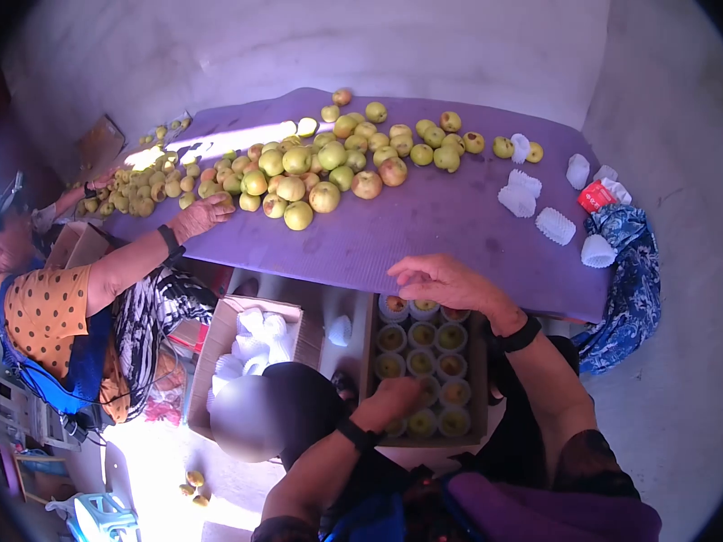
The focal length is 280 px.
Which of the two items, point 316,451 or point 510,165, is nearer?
point 316,451

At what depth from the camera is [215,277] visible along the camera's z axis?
0.973 m

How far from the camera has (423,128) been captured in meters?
0.687

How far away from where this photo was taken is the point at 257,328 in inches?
29.97

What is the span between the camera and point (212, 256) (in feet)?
1.951

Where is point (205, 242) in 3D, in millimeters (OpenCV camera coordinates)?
(-396, -72, 624)

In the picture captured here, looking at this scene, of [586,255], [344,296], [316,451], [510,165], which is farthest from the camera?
[344,296]

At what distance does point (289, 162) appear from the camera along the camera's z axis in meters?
0.590

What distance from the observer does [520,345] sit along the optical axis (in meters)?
0.301

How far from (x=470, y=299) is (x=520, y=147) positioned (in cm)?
56.4

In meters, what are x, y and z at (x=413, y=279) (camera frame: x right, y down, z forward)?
(0.077, 0.012, 0.409)

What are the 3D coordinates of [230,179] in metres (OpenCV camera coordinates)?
(-0.360, -0.248, 0.670)

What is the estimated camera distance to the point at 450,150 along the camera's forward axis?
605 millimetres

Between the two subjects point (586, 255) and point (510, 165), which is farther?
point (510, 165)

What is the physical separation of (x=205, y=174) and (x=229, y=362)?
574 millimetres

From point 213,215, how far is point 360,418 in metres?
0.531

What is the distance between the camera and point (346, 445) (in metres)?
0.334

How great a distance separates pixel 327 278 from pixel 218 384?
44.2 centimetres

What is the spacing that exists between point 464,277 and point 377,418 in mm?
233

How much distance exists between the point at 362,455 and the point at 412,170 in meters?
0.620

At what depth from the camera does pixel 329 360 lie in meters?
0.873

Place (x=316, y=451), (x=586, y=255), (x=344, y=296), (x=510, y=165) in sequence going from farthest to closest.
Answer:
(x=344, y=296)
(x=510, y=165)
(x=586, y=255)
(x=316, y=451)
